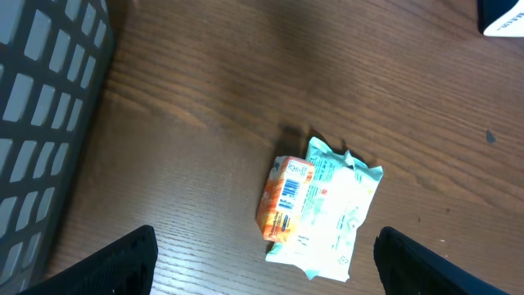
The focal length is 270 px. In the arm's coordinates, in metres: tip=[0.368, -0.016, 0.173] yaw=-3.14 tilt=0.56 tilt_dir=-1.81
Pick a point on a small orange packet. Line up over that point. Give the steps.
Small orange packet: at (291, 173)
Going straight down, the gripper lands at: (235, 194)
Offset right in the picture ≈ 0.046 m
Offset up in the picture ≈ 0.023 m
Picture right, in the arm's axes = (cos(yaw), sin(yaw)) = (cos(-3.14), sin(-3.14)) = (-1.000, -0.002)
Picture up, in the arm's axes = (-sin(yaw), cos(yaw)) = (0.002, -1.000)
Move = offset right × picture right + offset up × picture up = 0.046 × (-1.000, -0.002) + 0.023 × (0.002, -1.000) = (-0.046, -0.023) m
Target = tip + move = (0.368, -0.016) + (-0.046, -0.023) = (0.322, -0.039) m
Distance to move = √((-0.046)² + (-0.023)²) = 0.051 m
Lined up before the move (within 0.02 m)? 0.051 ≥ 0.02, so no
